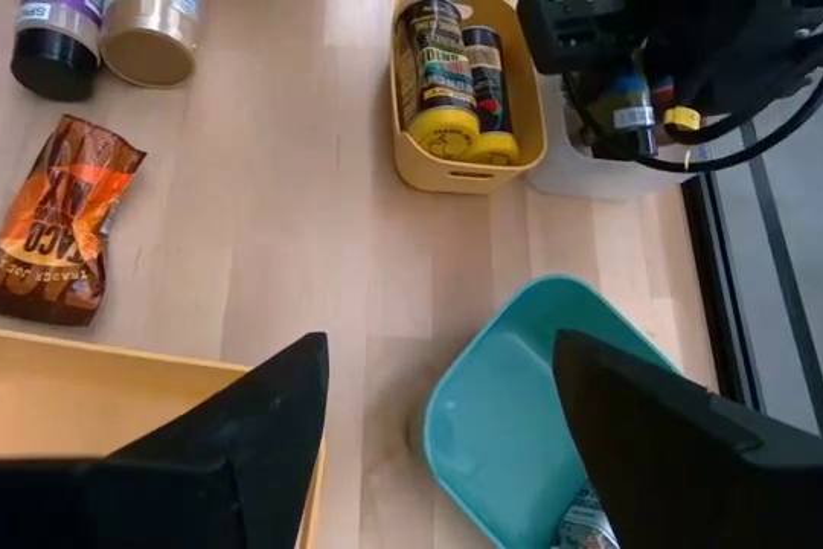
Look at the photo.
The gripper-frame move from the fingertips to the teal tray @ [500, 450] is 0.064 m to the right, 0.174 m down and 0.176 m forward.
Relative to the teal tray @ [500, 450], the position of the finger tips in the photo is higher.
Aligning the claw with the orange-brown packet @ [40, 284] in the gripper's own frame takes 0.213 m to the left and 0.049 m down.
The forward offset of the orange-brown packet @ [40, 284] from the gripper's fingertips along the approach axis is 0.167 m.
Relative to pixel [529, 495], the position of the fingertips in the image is higher.
